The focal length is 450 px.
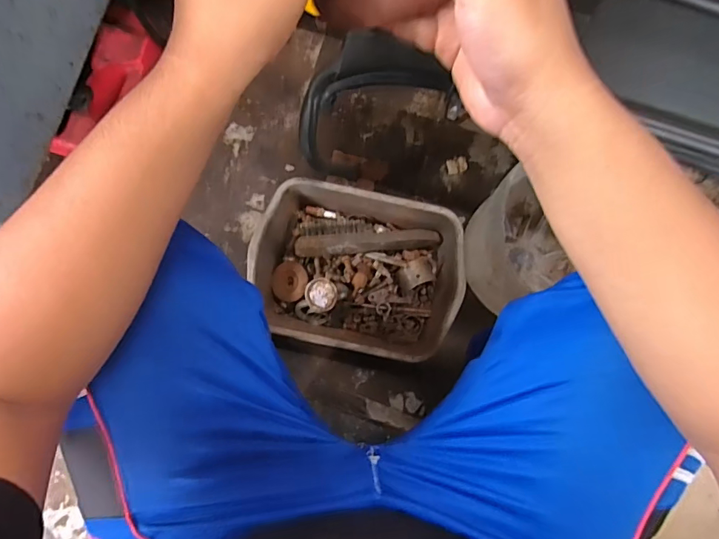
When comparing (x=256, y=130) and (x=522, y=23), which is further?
(x=256, y=130)

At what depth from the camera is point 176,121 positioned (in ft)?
0.840

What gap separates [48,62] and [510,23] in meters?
0.671

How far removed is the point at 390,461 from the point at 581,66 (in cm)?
36.4

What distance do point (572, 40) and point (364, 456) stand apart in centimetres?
37.9

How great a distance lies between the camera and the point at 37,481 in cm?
27.1

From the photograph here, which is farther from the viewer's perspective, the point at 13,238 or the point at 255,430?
the point at 255,430

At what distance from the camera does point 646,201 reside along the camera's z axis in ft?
0.814

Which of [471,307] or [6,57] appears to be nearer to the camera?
[6,57]

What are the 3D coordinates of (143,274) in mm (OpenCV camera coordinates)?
(-141, 3, 293)

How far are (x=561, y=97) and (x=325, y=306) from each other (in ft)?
1.874

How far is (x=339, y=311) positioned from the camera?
797 mm

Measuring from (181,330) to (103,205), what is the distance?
12.8 cm

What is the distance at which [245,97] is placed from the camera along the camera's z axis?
871 mm

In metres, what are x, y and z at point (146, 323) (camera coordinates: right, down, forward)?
(-0.162, 0.041, 0.342)

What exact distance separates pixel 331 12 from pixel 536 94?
15.5 cm

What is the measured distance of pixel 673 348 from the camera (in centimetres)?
25.9

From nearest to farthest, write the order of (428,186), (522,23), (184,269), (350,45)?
(522,23) → (184,269) → (350,45) → (428,186)

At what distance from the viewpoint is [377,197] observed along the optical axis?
2.442 ft

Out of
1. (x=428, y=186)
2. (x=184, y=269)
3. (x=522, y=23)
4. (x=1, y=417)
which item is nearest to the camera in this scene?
(x=522, y=23)

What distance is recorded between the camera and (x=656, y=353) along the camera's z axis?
0.885 feet

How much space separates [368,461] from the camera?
1.418 ft

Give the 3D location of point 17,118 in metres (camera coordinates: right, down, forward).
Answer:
(-0.462, -0.204, 0.607)
